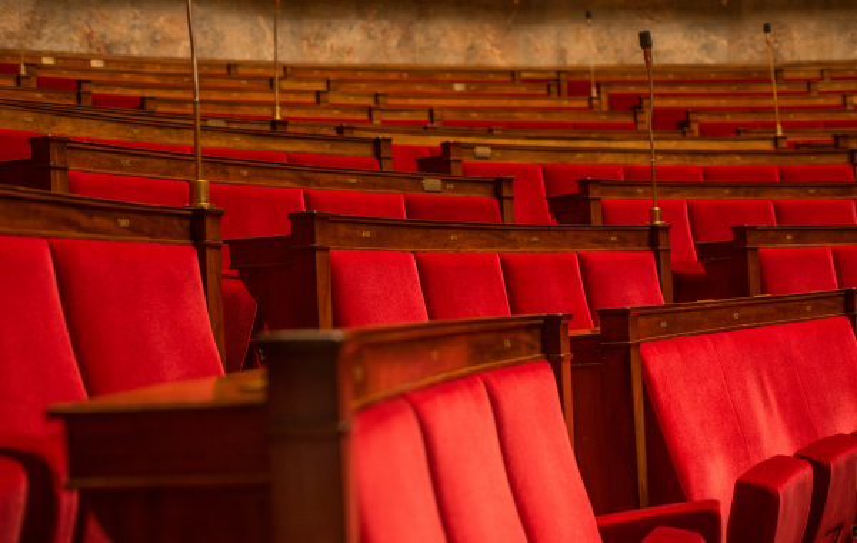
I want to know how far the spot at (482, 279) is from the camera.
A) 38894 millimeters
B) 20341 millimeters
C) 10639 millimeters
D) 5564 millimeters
D
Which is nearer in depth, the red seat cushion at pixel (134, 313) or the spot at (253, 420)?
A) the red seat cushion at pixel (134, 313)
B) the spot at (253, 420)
B
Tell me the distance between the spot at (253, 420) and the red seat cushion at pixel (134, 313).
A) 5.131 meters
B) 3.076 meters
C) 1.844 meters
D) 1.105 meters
D
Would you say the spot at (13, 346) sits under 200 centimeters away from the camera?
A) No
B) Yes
A
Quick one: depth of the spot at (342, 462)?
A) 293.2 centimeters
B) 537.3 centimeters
A
